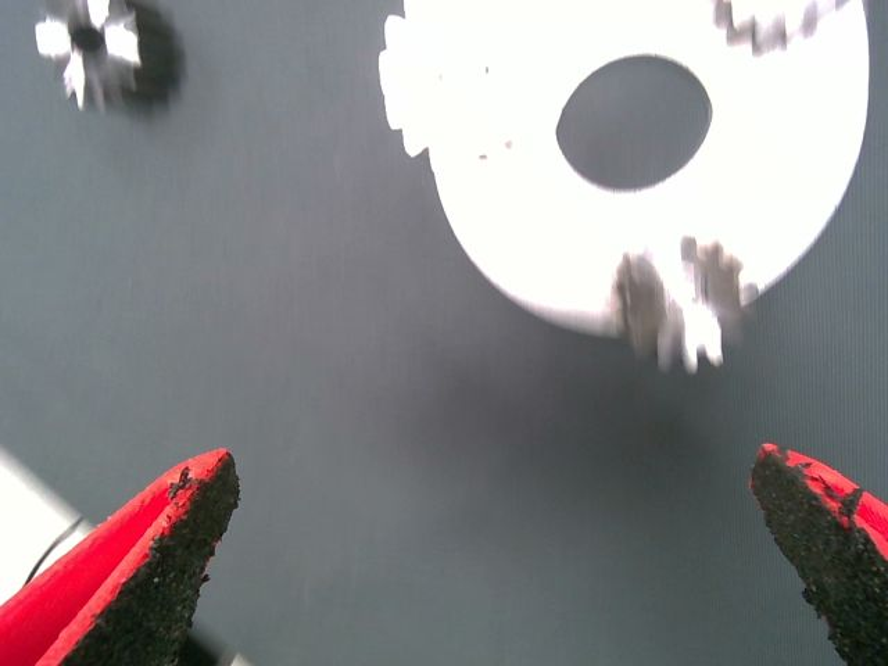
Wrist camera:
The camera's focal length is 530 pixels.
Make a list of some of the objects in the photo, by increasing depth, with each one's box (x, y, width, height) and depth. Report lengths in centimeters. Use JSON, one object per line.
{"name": "silver metal gear", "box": [615, 239, 143, 133], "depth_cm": 18.5}
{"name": "silver metal gear", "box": [35, 0, 107, 110], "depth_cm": 18.8}

